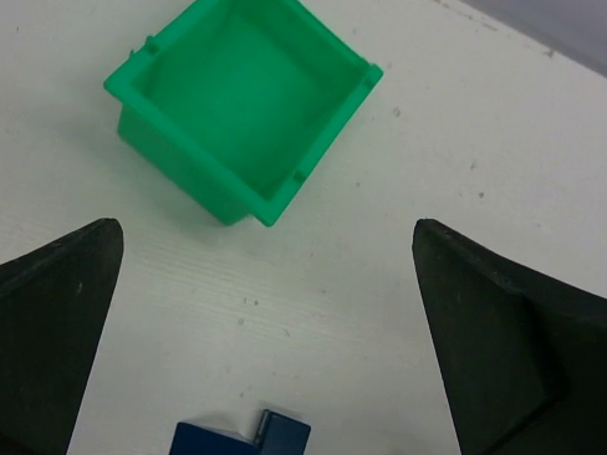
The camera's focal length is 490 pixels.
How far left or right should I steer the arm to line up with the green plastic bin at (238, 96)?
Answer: 3.0 cm to the left
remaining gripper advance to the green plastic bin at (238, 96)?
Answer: approximately 21.7 cm
